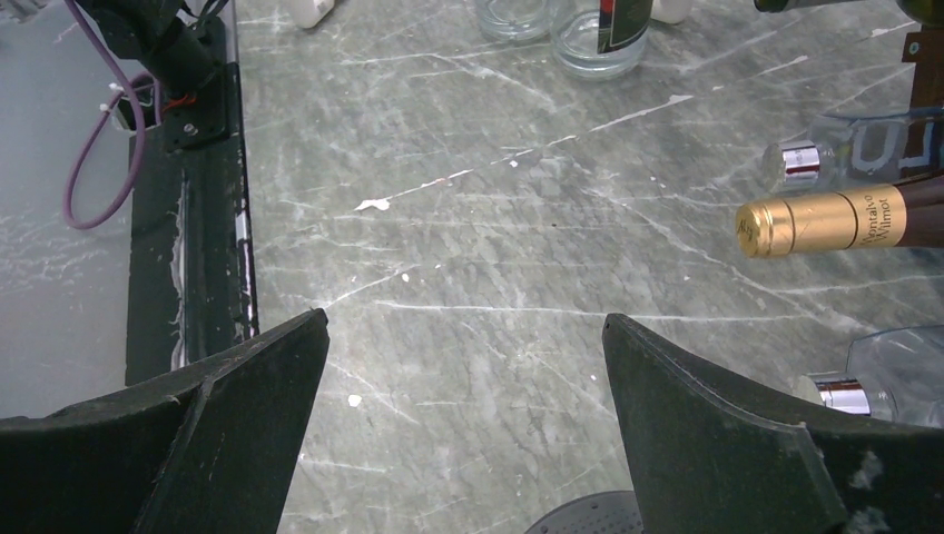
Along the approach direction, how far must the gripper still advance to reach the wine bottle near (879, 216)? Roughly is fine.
~3 in
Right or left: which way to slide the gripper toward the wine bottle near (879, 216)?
Right
